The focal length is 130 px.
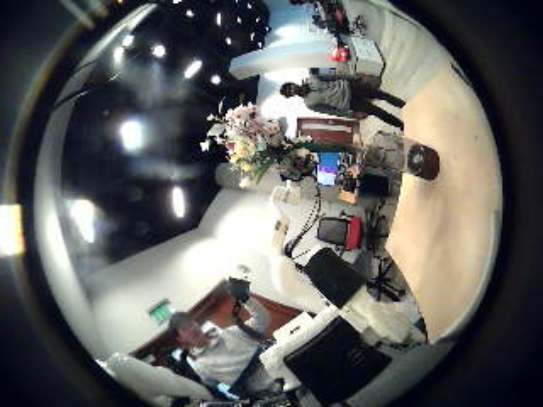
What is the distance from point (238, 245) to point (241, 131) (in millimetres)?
2302

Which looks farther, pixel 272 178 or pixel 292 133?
pixel 292 133

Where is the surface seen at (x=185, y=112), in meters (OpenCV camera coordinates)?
(-1.865, -2.005, 2.224)

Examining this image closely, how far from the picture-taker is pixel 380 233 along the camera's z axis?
1523 millimetres

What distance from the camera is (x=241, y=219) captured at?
2.731m

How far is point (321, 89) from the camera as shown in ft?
3.371

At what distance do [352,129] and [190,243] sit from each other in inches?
200.21

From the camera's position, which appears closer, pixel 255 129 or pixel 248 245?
pixel 255 129

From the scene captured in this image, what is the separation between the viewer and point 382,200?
5.253 feet

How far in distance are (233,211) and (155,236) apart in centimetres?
191.6

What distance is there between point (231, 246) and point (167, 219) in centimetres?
165.7

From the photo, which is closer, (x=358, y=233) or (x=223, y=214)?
(x=358, y=233)

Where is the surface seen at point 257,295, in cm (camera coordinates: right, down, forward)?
(-14.0, 126.6, 145.0)

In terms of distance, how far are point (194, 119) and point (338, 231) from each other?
153.28 inches

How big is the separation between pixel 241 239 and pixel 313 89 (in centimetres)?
262.3

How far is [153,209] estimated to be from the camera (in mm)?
2100

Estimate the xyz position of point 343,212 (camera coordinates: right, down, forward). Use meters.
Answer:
(1.192, 0.192, 1.826)

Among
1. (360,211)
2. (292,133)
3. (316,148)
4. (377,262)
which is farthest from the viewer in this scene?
(292,133)

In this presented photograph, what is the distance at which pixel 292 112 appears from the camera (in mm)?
3645

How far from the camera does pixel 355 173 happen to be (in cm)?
110.9

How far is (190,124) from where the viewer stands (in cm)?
245.9

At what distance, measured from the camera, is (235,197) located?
3208 mm

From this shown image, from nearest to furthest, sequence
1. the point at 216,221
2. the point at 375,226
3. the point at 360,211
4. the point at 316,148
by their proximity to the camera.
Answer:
the point at 316,148, the point at 375,226, the point at 360,211, the point at 216,221
